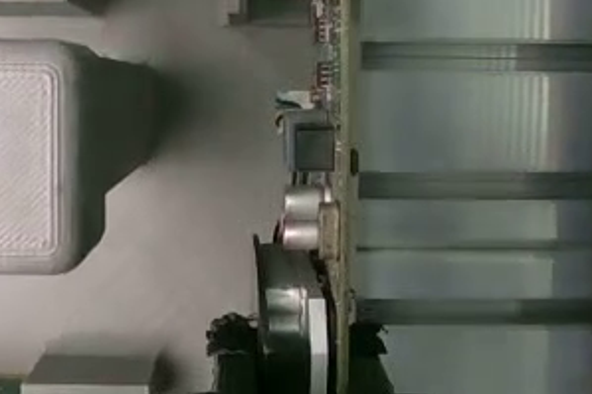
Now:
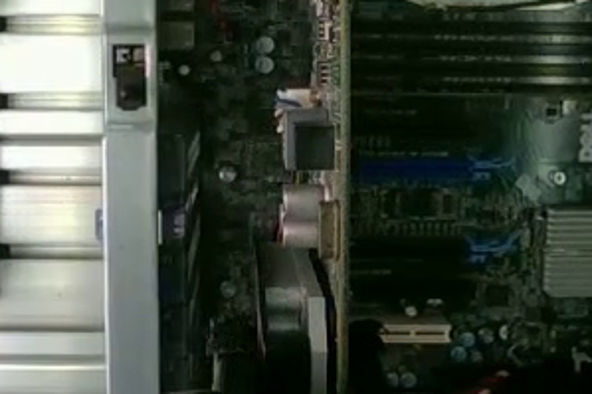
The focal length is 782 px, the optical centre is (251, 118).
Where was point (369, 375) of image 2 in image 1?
on the gripper
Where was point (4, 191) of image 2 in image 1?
hidden
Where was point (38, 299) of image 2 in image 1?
out of view
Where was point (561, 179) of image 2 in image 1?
out of view
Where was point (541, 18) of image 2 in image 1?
out of view
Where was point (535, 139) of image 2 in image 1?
out of view
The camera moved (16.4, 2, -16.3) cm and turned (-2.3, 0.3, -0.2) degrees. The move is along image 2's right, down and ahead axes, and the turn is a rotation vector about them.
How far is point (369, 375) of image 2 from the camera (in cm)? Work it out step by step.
Match in image 1: it moves with the camera, so can't triangulate
Estimated depth ≈ 12.8 cm
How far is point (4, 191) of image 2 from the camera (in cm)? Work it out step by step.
Match in image 1: hidden, so can't triangulate
Estimated depth ≈ 40.8 cm
